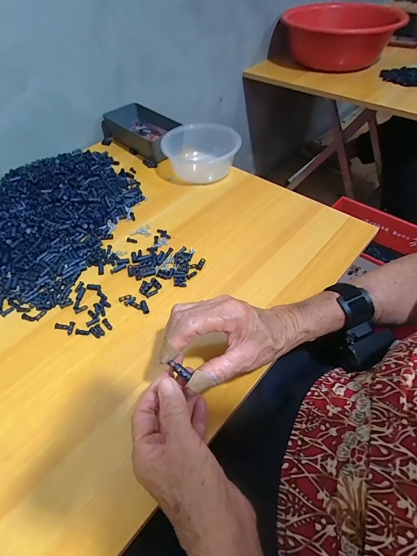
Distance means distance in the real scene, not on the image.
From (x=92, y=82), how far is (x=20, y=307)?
495 millimetres

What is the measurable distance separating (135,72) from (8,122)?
12.10 inches

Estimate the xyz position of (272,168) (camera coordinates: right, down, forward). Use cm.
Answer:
(31.5, -53.7, 152.9)

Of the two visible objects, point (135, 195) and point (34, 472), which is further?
point (135, 195)

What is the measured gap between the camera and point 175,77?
79.8cm

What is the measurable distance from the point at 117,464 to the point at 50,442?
2.81 inches

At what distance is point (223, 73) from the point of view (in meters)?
0.925

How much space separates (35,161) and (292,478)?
0.663 meters

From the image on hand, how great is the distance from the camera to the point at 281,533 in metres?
0.251

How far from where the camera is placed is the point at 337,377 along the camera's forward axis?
32.1 cm

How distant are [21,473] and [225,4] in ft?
3.400

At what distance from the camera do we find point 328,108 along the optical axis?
1200mm

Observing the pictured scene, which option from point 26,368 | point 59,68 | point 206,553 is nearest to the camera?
point 206,553

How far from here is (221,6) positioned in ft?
2.592

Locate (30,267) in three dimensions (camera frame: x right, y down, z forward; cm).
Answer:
(-25.7, -1.5, 45.1)

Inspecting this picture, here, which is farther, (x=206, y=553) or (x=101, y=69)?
(x=101, y=69)

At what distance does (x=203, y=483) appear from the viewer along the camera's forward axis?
210 mm

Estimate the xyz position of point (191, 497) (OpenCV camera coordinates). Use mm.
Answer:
(-11, 145, 205)

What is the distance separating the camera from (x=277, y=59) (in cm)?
104.1

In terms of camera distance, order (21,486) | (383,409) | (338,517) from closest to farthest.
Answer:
(338,517) < (383,409) < (21,486)

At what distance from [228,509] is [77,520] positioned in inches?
5.99

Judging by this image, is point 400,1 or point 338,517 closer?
point 338,517

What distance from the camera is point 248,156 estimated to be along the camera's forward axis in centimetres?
123.2
